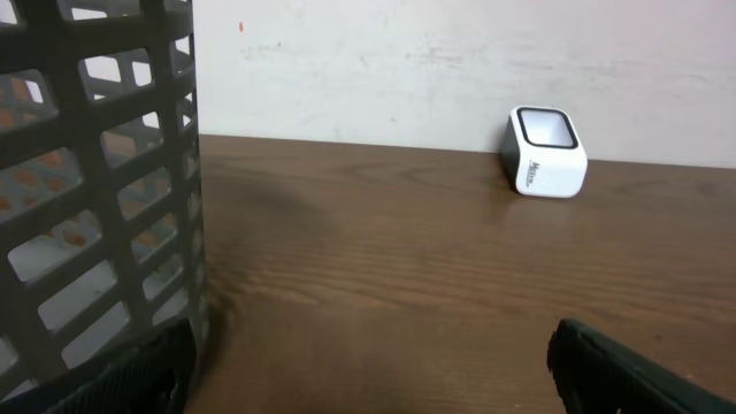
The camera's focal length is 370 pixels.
closer to viewer the spot at pixel (x=537, y=269) vs the spot at pixel (x=222, y=352)	spot at pixel (x=222, y=352)
closer to viewer the spot at pixel (x=208, y=182) vs the spot at pixel (x=373, y=115)	spot at pixel (x=208, y=182)
closer to viewer the spot at pixel (x=245, y=374) vs the spot at pixel (x=209, y=159)	spot at pixel (x=245, y=374)
camera-to-spot at pixel (x=495, y=375) distance (cm)	27
